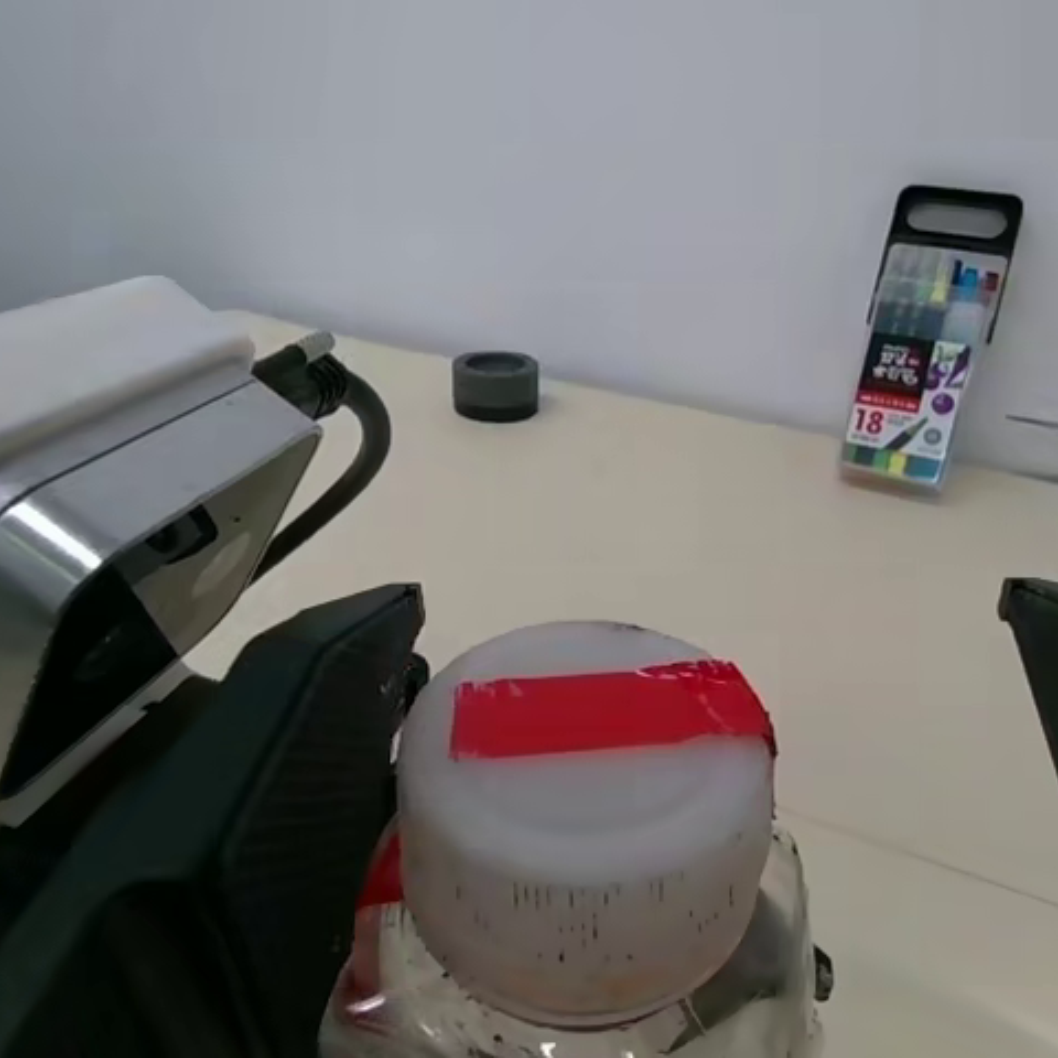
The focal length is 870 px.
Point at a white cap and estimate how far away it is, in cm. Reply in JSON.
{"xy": [580, 882], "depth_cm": 7.6}
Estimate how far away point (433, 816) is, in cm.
8.2
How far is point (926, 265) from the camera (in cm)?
58.4
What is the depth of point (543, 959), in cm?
7.9
